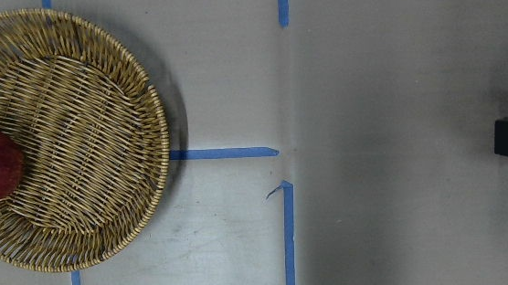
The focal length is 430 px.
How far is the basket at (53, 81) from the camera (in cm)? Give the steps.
Real size ≈ 24.0 cm
Edges: (68, 14), (68, 270)
Size in pixels = 270 - 14 = 256 px
Distance from the camera = focal length * real size / size in pixels = 430 * 24.0 / 256 = 40.3 cm
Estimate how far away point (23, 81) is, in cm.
42.4
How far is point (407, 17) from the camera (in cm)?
39.7
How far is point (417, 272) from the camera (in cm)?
43.8
